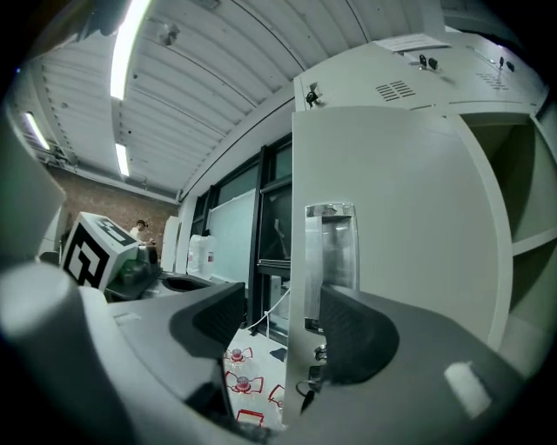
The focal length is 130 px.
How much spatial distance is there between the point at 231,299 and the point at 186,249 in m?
3.587

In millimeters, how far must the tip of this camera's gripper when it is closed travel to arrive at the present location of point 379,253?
133

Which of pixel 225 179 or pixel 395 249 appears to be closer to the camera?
pixel 395 249

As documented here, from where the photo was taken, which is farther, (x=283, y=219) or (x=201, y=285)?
(x=283, y=219)

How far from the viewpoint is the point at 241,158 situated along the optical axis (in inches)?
76.20

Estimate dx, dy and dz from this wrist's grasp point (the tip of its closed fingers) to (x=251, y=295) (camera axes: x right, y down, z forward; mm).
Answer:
(-278, 679, 1079)

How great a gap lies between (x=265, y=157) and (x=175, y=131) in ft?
5.295

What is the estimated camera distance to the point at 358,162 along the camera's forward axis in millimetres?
172

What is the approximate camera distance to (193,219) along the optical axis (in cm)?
306.4

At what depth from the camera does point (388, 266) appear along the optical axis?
128mm

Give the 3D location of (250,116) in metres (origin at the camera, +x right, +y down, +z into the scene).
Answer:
(-0.404, -1.384, 1.446)

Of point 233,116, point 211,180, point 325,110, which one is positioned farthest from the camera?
point 211,180

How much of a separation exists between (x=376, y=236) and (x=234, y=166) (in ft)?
7.838

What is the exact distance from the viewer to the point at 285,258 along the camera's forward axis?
4.457 feet

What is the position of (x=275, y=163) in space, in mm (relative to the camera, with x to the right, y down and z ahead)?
(-73, -759, 1668)

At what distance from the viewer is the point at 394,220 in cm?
13.4

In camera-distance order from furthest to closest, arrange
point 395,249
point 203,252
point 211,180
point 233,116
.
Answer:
1. point 211,180
2. point 233,116
3. point 203,252
4. point 395,249

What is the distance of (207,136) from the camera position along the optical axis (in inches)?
68.92

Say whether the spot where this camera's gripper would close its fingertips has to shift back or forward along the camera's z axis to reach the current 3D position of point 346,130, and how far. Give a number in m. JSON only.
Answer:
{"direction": "forward", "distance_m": 0.091}

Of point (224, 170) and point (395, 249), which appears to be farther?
point (224, 170)

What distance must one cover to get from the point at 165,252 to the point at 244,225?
8.857 ft

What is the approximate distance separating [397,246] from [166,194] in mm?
4885

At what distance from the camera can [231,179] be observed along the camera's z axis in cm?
238.6

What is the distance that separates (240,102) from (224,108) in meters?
0.231

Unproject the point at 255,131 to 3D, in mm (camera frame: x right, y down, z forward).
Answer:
(-322, -1131, 1468)

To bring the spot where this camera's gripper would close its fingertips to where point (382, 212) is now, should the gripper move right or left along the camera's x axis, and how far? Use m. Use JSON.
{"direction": "right", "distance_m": 0.137}

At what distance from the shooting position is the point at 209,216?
2608 mm
